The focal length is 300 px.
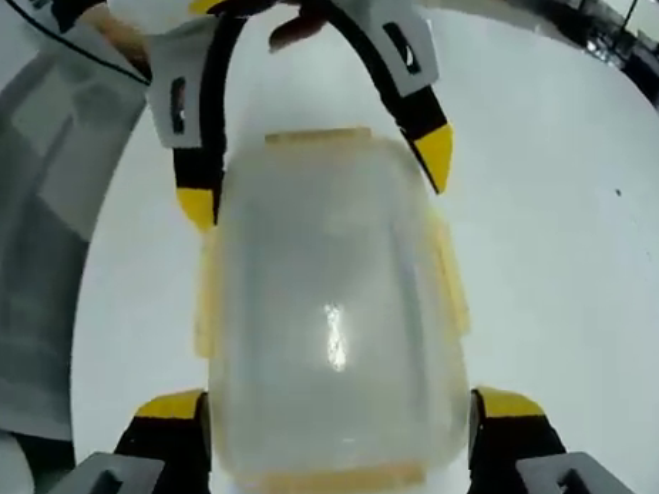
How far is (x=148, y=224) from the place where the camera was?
0.228m

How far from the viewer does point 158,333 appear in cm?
18.7

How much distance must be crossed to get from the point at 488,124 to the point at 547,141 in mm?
82

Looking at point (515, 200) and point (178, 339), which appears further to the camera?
point (515, 200)

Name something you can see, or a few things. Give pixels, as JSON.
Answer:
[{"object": "container", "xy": [333, 312]}]

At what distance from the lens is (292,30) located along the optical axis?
123 millimetres

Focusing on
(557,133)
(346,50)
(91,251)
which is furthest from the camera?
(346,50)

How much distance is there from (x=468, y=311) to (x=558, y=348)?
8.8cm

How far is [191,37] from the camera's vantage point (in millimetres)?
89

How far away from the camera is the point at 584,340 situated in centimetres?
17.2

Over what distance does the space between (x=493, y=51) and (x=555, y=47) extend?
0.298 meters

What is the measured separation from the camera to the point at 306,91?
0.972 feet

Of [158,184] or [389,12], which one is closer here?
[389,12]

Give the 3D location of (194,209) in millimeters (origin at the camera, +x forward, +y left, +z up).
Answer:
(152, 74, 20)

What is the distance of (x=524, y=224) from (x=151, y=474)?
28.3 centimetres

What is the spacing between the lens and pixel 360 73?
12.34 inches

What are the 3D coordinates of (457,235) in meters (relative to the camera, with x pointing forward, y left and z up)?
(0.216, -0.098, 0.009)

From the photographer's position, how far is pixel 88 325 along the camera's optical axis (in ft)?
0.616
